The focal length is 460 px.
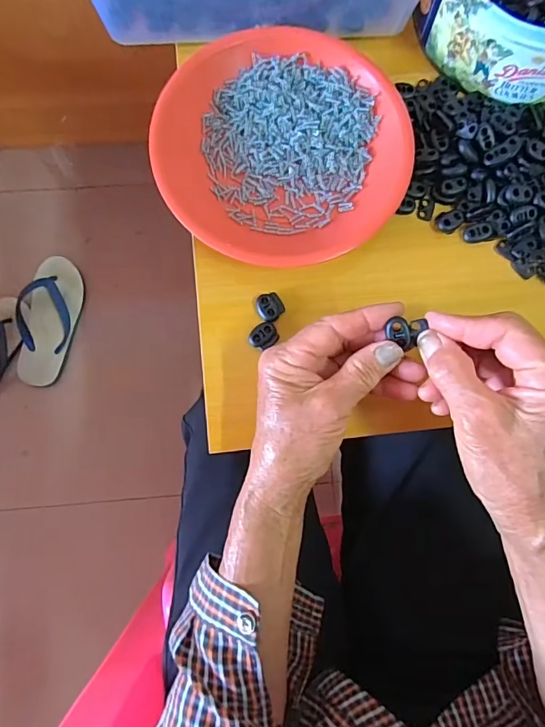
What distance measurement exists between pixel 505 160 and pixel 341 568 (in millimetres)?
401

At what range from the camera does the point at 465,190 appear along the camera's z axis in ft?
1.193

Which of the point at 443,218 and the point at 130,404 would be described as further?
the point at 130,404

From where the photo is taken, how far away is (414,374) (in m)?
0.290

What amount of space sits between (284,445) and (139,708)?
28.6 cm

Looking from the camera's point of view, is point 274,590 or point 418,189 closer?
point 274,590

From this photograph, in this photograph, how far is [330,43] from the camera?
1.198 ft

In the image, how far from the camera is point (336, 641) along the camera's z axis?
44.5 centimetres

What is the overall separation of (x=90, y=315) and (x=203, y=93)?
56.5 cm

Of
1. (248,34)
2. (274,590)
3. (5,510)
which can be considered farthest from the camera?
(5,510)

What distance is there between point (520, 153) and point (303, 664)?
0.435 meters

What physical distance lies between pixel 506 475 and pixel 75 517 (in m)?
0.766

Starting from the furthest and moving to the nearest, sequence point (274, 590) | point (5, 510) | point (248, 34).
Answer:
point (5, 510)
point (248, 34)
point (274, 590)

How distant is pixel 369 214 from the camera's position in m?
0.352

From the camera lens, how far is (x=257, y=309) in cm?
34.7

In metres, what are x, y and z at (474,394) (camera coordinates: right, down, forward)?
(0.110, 0.017, 0.249)

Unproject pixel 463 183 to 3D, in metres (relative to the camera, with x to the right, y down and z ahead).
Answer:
(0.151, -0.142, 0.362)

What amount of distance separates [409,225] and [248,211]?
0.423 feet

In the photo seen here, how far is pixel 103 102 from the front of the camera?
2.547 ft

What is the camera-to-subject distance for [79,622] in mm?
790

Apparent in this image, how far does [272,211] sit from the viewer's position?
362 millimetres

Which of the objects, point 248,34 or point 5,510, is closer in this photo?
point 248,34

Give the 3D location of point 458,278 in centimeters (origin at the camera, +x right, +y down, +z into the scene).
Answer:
(15.0, -6.8, 36.9)
